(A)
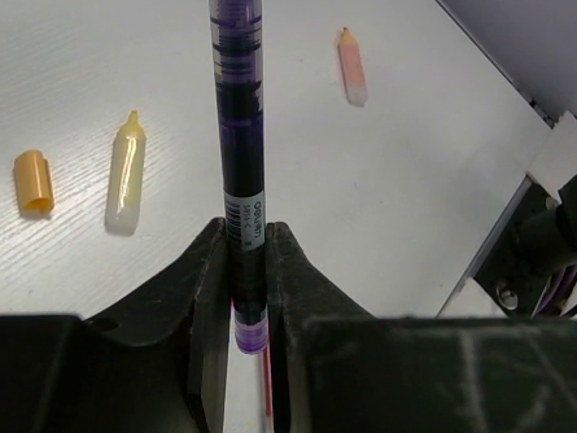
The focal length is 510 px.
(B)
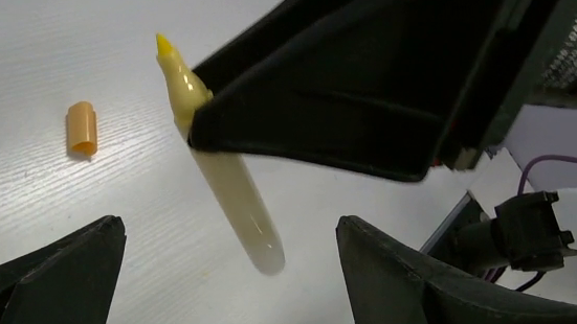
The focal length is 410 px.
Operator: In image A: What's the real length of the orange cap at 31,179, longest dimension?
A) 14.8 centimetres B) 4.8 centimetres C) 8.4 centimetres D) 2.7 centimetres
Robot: B)
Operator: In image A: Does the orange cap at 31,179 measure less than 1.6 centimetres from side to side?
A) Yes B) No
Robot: B)
